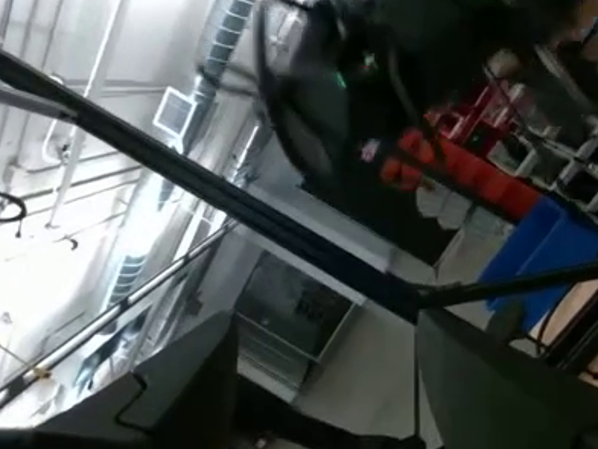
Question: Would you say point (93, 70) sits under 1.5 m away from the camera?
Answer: No

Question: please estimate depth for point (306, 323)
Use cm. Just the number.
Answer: 515.1

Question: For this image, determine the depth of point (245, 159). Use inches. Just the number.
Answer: 200.4

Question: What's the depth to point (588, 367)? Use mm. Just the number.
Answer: 668

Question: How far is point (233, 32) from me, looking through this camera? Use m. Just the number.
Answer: 4.090

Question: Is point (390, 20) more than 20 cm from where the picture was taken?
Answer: Yes

